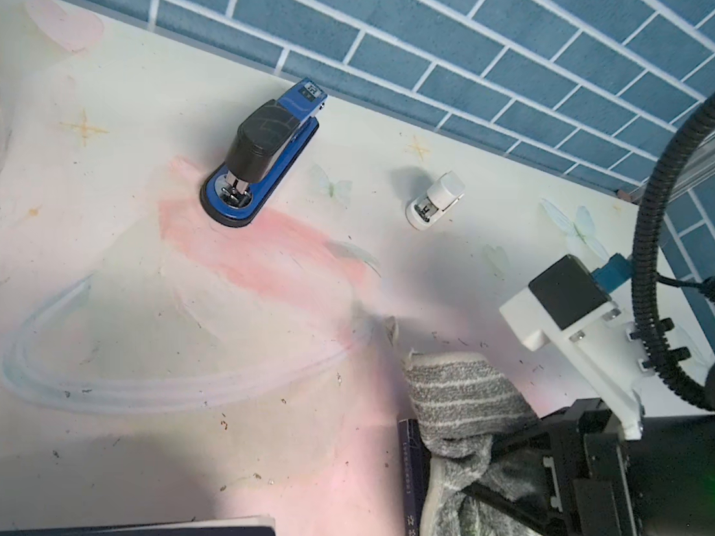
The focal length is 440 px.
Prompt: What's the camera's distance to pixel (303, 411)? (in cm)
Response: 26.5

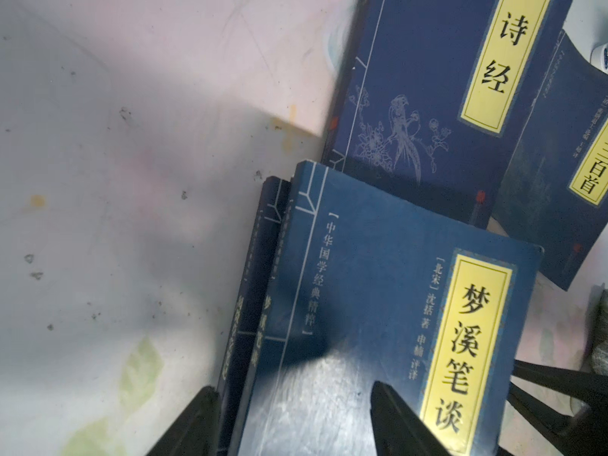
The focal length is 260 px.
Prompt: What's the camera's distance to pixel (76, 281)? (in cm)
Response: 9.8

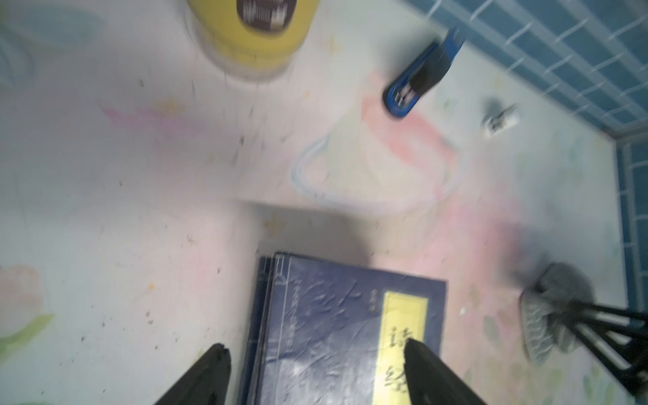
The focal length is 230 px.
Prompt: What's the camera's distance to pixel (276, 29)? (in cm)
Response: 17.0

